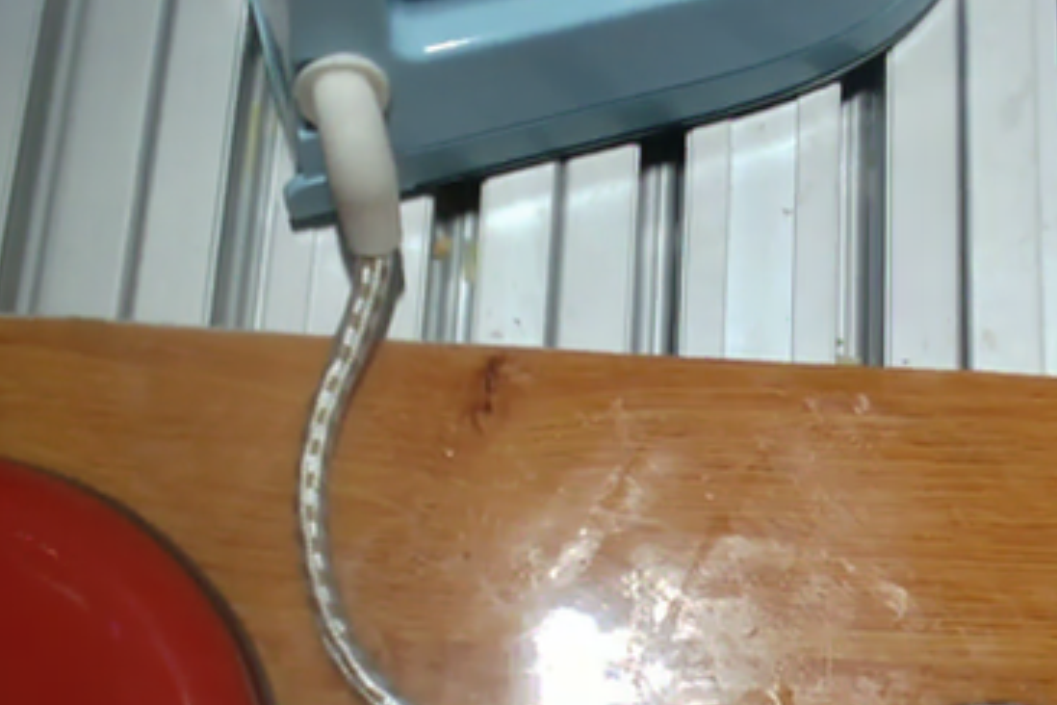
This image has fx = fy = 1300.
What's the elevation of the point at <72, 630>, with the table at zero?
It's 0.025 metres up.
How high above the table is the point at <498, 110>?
Its height is 0.025 metres.
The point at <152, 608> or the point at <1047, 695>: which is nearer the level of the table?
It's the point at <1047, 695>.
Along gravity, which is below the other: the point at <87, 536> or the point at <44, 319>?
The point at <44, 319> is lower.
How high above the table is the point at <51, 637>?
It's 0.025 metres up.
